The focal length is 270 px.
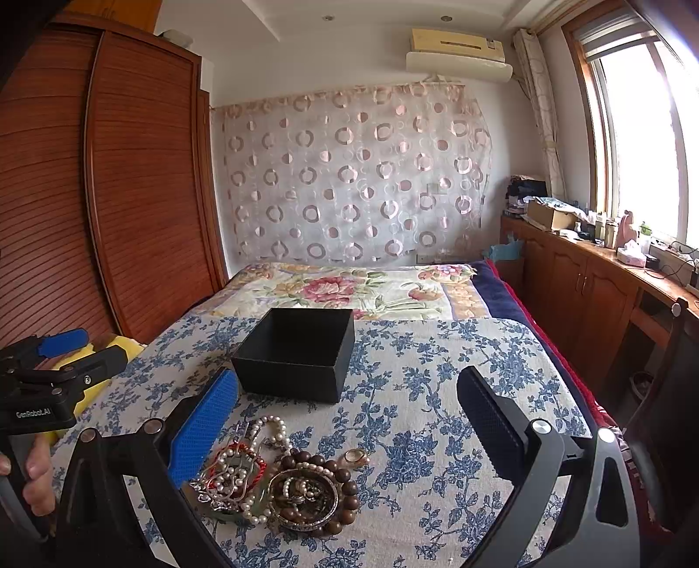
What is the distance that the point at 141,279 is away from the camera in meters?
0.86

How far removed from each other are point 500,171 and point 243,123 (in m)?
2.22

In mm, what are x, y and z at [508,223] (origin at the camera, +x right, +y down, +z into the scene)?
(1291, -569, 1839)

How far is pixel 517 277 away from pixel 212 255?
6.572 ft

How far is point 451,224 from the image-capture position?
6.651ft

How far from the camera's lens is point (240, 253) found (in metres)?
2.34

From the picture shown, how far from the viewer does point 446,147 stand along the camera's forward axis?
179.4 cm

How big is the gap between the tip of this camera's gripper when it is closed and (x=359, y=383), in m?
0.20

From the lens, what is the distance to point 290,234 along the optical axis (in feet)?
7.33

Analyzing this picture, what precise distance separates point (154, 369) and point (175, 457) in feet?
1.32

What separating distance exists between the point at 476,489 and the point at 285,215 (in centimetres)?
226.3

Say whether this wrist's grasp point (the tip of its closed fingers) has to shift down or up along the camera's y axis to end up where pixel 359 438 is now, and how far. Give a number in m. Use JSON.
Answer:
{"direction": "down", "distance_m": 0.108}

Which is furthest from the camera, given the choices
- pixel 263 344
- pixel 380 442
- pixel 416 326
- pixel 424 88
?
pixel 424 88

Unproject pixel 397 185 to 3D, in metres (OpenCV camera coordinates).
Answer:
(0.387, -0.862, 1.984)

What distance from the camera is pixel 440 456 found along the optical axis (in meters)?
0.21

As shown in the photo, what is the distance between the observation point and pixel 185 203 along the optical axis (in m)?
1.12

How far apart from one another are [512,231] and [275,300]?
1788 mm

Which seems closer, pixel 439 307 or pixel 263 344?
pixel 263 344

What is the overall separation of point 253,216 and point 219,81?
145.1 centimetres

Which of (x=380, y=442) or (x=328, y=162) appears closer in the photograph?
(x=380, y=442)

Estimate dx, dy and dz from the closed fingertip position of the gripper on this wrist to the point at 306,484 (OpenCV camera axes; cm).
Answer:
(-3.7, 12.6, 5.8)

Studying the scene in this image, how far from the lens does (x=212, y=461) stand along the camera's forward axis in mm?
212

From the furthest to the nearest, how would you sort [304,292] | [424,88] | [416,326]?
[424,88], [304,292], [416,326]

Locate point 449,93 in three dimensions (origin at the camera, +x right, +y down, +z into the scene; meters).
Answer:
(0.812, -1.614, 1.603)

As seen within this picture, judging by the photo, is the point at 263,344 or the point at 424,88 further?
the point at 424,88

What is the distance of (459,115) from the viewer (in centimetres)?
166.6

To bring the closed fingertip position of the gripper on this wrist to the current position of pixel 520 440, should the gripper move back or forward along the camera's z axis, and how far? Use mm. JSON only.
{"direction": "back", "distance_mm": 72}
